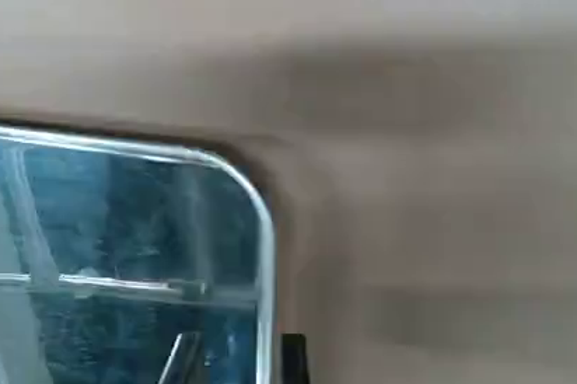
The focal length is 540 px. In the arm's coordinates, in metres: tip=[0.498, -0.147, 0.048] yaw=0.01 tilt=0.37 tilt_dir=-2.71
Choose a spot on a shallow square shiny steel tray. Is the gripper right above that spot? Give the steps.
Shallow square shiny steel tray: at (14, 269)
Where the gripper would land: (289, 291)
Error right in the image: about -0.125 m
Error up in the image: about -0.010 m (as if seen from straight overhead; perspective puts the point's pixel above the landing spot)
Image right, in the arm's axes = (cos(yaw), sin(yaw)) = (cos(0.01), sin(0.01)) = (1.000, 0.010)
Image up, in the arm's axes = (-sin(yaw), cos(yaw)) = (-0.010, 1.000)
Move = error right * image right + error up * image up = -0.125 * (1.000, 0.010) + (-0.010) * (-0.010, 1.000) = (-0.125, -0.011) m
Goal = tip + move = (0.498, -0.147) + (-0.125, -0.011) = (0.373, -0.158) m
Distance to move = sqrt((-0.125)^2 + (-0.011)^2) = 0.125 m
Lined up (within 0.02 m)? 0.125 >= 0.02, so no
